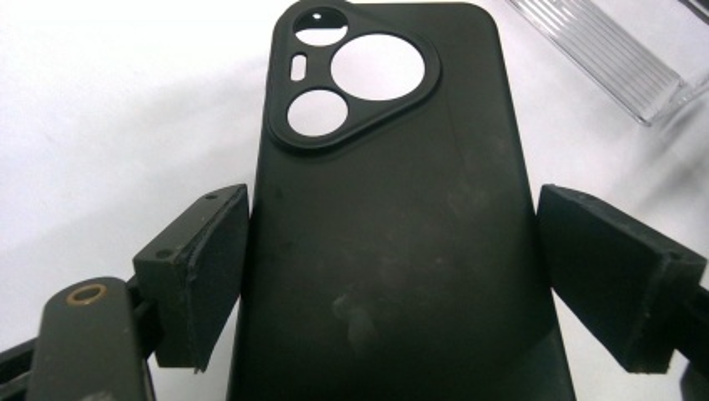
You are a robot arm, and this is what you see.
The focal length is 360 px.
Along the camera's depth axis, how much farther is the surface at (577, 112) than the surface at (572, 246)? Reply in plain English.
The range offset of the surface at (577, 112) beyond the surface at (572, 246) is 7.4 inches.
Is the matte black phone case near (393, 208) farther from the camera than the surface at (629, 304), or is it the other way around? Reply in plain English.
Of the two, the matte black phone case near (393, 208) and the surface at (629, 304), the farther is the matte black phone case near (393, 208).
Seen from the camera, which is farther off, the surface at (331, 126) or the surface at (487, 241)? Reply in plain English.
Of the surface at (331, 126) and the surface at (487, 241), the more distant from the viewpoint is the surface at (331, 126).
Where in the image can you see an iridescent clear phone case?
I can't tell, because I don't see any iridescent clear phone case.
